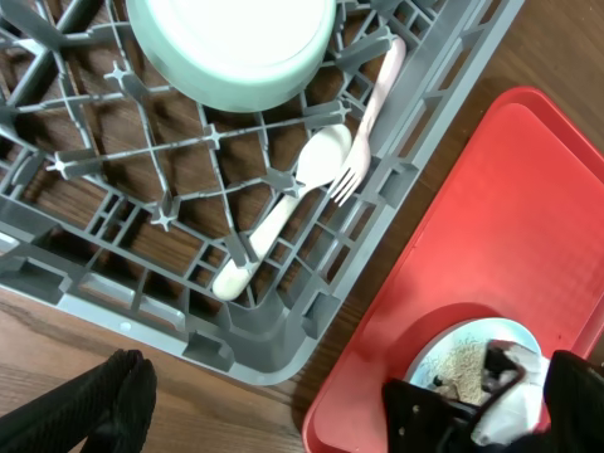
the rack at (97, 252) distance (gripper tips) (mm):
256
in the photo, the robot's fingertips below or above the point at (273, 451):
above
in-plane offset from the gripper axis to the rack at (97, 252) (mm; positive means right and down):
[-175, 67]
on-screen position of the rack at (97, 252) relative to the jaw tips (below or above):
above
